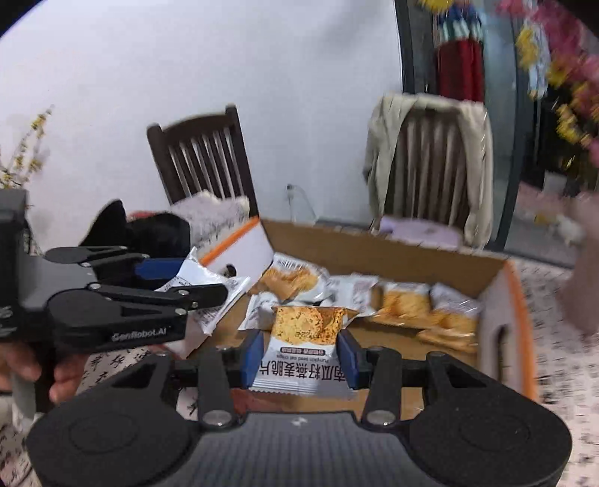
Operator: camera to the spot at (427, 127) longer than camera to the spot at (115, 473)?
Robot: Yes
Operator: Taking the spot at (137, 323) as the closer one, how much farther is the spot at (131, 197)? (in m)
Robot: 0.552 m
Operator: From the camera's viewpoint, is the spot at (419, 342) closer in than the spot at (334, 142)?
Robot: Yes
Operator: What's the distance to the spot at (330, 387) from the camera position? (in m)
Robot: 0.122 m
